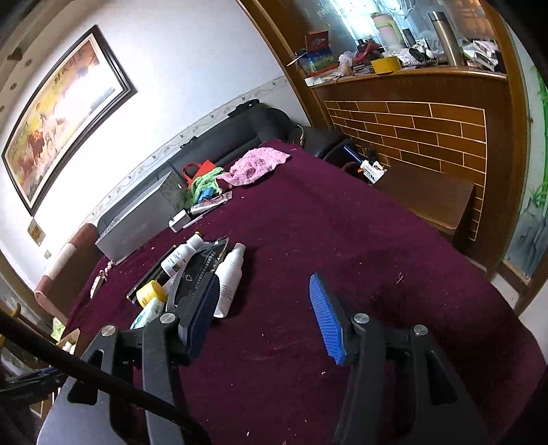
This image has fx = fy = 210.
Which of these is closer to the viewer: the surface at column 86, row 210 or the surface at column 206, row 53?
The surface at column 206, row 53
The surface at column 328, row 105 — depth?
1.03 m
Please give distance of the surface at column 139, row 113 from the surface at column 261, row 78.
1.03 m
